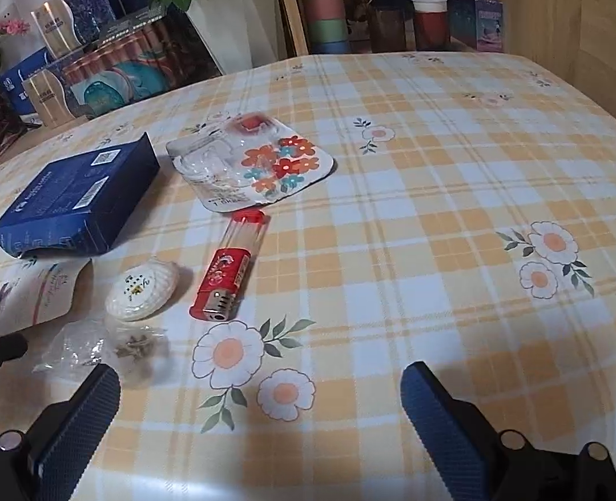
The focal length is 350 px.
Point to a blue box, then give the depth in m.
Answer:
(79,201), 0.232 m

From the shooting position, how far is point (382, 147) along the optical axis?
0.287 m

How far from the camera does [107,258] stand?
240 millimetres

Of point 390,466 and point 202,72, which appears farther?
point 202,72

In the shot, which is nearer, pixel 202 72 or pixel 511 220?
pixel 511 220

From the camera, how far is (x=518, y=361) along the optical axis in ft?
0.474

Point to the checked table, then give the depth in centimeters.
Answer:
(461, 224), 21.2 centimeters

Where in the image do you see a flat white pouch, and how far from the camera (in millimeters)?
(39, 298), 201 millimeters

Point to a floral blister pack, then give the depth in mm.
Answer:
(256,167), 282 mm

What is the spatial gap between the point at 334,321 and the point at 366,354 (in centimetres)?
2.5

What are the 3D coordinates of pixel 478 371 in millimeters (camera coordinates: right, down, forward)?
(83, 55, 146)

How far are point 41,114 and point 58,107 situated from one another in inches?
3.13

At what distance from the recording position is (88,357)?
173 mm

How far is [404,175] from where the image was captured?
0.837 ft

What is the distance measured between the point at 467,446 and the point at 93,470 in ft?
0.561

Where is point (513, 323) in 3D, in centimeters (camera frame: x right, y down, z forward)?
(10.9, 3.6, 15.9)

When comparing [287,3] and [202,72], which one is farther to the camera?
[202,72]

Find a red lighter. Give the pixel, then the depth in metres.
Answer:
(230, 269), 0.198 metres

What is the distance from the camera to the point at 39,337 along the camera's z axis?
19.2 centimetres

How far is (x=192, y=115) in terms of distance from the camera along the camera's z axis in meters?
0.413

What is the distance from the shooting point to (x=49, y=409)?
6.8 cm

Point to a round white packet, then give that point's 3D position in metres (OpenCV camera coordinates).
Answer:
(143, 289), at (-0.097, 0.023, 0.191)

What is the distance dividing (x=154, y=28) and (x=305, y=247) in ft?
1.785
